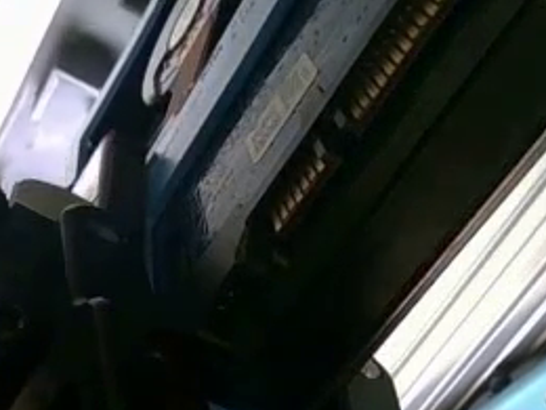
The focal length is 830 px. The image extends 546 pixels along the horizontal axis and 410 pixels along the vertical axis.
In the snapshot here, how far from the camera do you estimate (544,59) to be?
3.60 inches

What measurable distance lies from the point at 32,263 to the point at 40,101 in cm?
36.2

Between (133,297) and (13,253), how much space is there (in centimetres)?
1.7

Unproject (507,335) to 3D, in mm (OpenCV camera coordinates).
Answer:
(158, 90, 583)

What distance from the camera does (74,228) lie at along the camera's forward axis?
0.354 feet

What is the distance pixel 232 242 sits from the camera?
105mm

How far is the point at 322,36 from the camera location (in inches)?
4.22

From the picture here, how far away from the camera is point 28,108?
45.3 cm

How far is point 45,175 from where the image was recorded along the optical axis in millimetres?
469

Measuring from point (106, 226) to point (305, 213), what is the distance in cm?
3.0

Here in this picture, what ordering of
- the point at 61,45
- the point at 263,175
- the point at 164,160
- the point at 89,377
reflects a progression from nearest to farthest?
the point at 89,377 → the point at 263,175 → the point at 164,160 → the point at 61,45

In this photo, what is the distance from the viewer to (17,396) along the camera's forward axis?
0.319ft

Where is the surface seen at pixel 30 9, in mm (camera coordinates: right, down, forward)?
(-129, -103, 434)

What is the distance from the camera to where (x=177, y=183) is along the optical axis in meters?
0.126

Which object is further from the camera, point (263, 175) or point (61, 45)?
point (61, 45)

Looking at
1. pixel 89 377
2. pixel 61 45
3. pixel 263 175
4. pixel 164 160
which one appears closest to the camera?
pixel 89 377

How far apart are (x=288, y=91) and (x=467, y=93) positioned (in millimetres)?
25

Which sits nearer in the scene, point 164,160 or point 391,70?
point 391,70

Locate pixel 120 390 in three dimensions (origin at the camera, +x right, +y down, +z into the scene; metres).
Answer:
(-0.015, 0.018, 0.081)

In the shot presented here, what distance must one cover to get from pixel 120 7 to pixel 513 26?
33.7 centimetres

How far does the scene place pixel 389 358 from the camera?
0.577 metres

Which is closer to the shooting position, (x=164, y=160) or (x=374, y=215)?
(x=374, y=215)

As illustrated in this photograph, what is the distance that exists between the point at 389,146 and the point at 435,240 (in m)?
0.012
